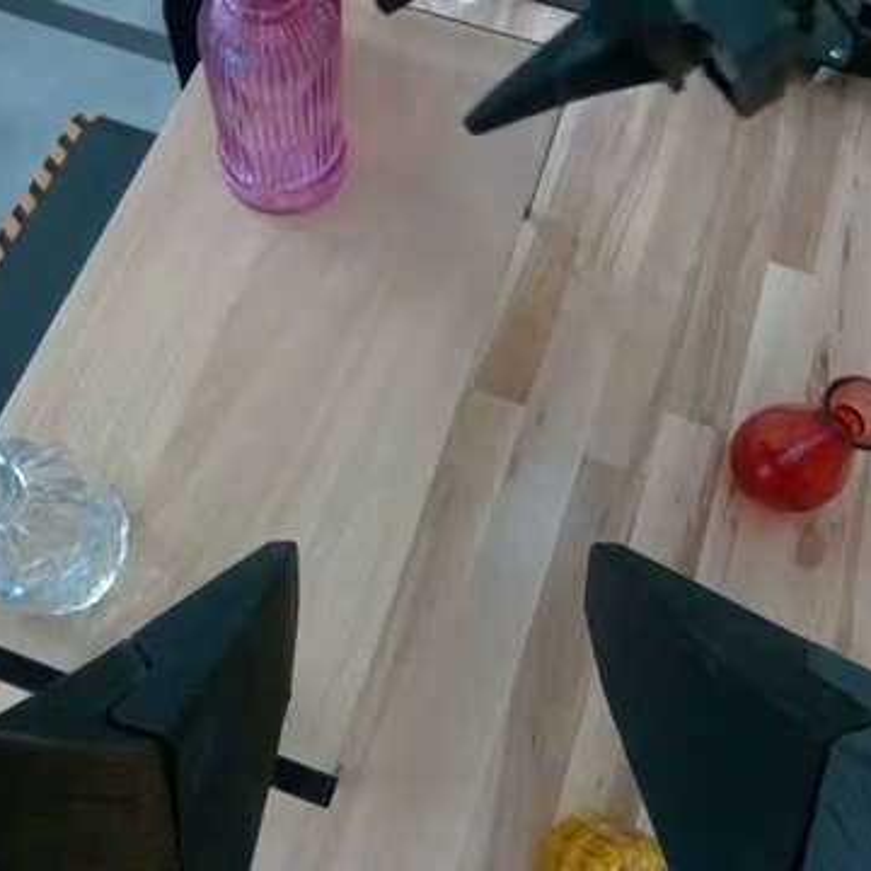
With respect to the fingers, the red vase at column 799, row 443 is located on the right.
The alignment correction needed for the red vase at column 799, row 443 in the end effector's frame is 23.0 cm to the right and 9.9 cm down.
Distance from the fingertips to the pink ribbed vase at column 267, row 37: 28.9 cm.
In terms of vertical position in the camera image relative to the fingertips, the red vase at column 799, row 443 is further up.
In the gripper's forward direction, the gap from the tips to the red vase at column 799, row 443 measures 32.7 cm.
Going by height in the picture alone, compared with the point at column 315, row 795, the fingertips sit higher.
